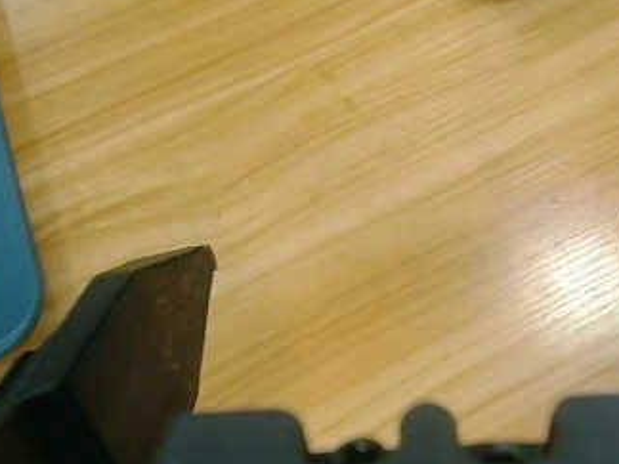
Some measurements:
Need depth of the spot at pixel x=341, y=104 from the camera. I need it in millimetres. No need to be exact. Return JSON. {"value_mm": 310}
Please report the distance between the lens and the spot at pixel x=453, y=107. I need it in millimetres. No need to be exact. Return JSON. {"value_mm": 306}
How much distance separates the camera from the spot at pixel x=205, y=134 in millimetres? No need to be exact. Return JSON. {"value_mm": 311}
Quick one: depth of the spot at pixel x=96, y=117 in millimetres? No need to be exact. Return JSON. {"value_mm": 315}
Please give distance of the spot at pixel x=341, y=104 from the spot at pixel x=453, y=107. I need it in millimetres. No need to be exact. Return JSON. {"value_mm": 60}
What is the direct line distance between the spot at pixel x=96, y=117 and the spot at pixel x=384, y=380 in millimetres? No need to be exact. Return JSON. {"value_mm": 196}
